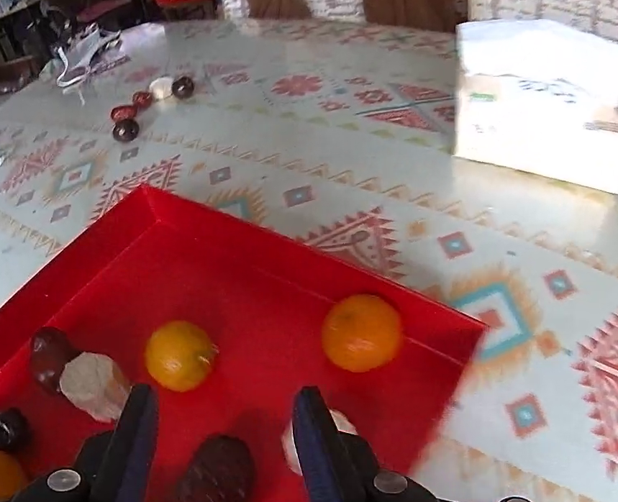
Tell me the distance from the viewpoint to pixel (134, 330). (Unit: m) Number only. 0.238
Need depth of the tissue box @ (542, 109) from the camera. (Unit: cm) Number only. 27.1
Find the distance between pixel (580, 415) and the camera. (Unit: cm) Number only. 18.0
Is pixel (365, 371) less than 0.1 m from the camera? no
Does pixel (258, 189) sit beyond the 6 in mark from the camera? yes
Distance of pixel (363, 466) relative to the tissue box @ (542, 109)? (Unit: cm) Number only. 28.2
